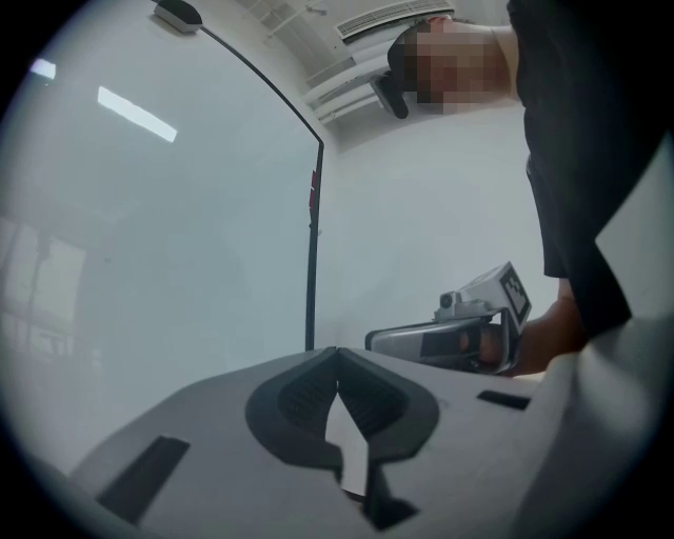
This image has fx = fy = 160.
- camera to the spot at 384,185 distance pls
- 91.8 cm
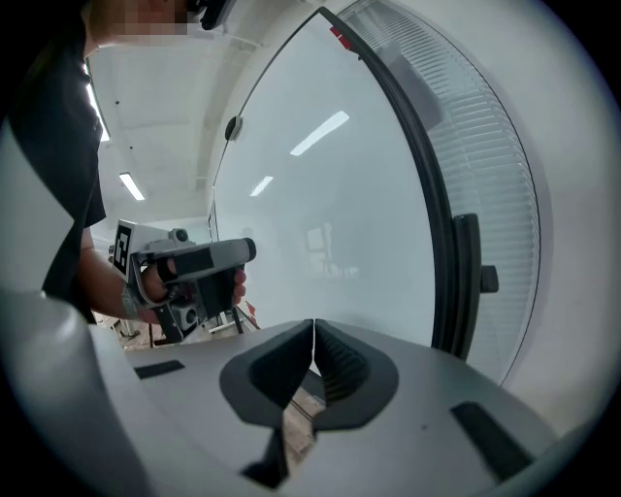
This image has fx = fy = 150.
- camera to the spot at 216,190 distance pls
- 85.2 cm
